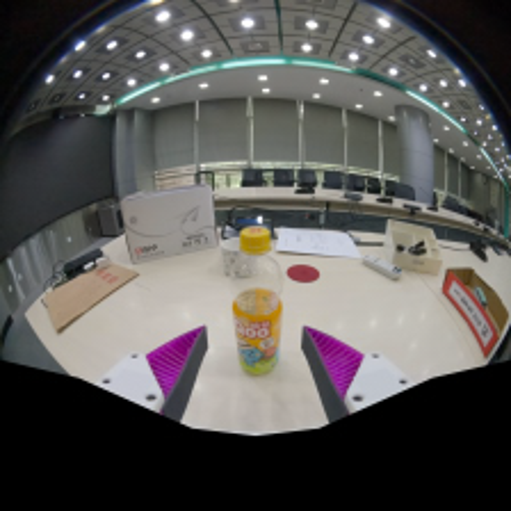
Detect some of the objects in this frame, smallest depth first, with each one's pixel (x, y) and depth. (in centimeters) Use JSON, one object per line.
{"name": "orange juice bottle", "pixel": [256, 279], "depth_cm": 19.5}
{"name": "red round coaster", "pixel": [299, 272], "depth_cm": 53.2}
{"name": "white patterned cup", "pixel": [229, 247], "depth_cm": 55.7}
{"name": "white cardboard box", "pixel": [395, 231], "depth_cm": 57.6}
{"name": "white cardboard box", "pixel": [174, 222], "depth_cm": 60.7}
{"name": "white paper sheet", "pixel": [322, 242], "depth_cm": 70.3}
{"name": "black office chair", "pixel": [402, 190], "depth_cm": 268.3}
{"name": "black office chair", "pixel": [331, 179], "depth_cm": 464.2}
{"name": "black office chair", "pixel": [249, 176], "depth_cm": 467.9}
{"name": "black office chair", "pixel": [306, 176], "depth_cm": 471.4}
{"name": "black office chair", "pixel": [354, 183], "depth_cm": 472.2}
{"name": "black office chair", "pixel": [281, 176], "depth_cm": 484.5}
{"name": "black office chair", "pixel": [372, 185], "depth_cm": 491.4}
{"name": "black office chair", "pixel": [391, 185], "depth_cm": 495.4}

